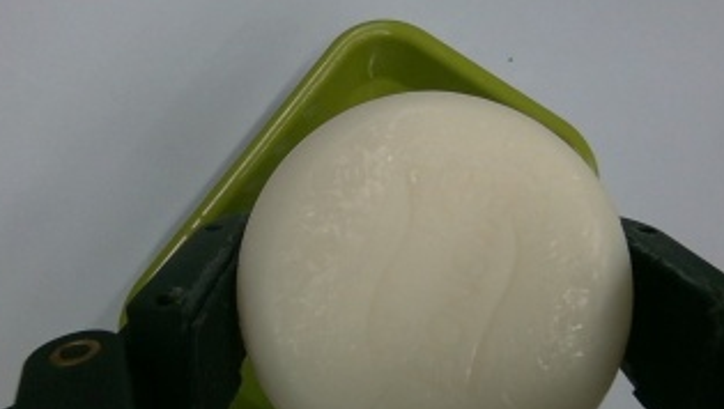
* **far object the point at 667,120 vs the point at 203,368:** the point at 667,120
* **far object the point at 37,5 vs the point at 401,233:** the point at 37,5
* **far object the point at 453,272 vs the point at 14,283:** the point at 14,283
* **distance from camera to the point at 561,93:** 19.9 centimeters
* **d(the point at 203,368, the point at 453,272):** 3.8 centimeters
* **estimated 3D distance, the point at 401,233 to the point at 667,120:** 17.5 centimeters
